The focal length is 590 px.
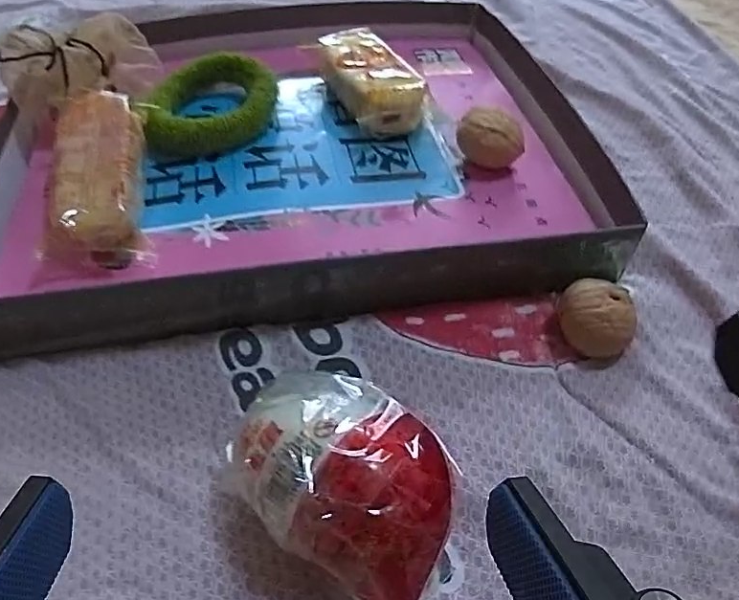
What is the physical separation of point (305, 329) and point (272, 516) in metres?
0.095

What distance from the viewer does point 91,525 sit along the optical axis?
0.168m

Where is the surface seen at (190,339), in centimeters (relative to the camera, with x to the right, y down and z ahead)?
(-7.1, 1.5, 22.6)

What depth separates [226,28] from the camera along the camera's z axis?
35.2 cm

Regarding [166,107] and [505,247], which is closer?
[505,247]

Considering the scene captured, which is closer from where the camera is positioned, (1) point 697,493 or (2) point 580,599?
(2) point 580,599

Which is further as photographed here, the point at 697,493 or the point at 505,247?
the point at 505,247

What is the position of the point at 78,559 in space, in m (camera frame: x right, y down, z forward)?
(-0.091, 0.083, 0.159)

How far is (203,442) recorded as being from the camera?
195mm

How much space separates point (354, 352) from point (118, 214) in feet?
0.375

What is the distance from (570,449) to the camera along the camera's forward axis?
0.640 ft

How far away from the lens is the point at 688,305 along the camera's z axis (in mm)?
247

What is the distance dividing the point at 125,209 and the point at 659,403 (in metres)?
0.233

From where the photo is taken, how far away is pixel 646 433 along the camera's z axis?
199 millimetres

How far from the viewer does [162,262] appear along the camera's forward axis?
24.5 cm

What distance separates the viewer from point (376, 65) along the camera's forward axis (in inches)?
12.18

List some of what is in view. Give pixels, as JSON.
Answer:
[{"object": "green fuzzy ring", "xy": [211, 103]}]

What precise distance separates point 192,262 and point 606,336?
0.567ft
